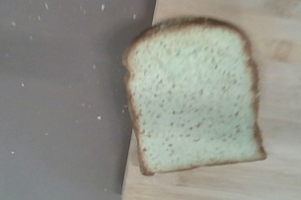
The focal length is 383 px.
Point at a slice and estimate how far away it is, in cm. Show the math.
Pixel: (195, 94)
Edge pixels: (128, 101), (257, 83)
Size in the image = √((257 - 128)² + (101 - 83)²) = 130 px
Real size ≈ 10.6 cm
Distance from the camera = focal length · real size / size in the image = 383 · 10.6 / 130 = 31.2 cm
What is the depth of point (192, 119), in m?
0.326
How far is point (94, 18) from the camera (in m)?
0.326
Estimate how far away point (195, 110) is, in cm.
32.2
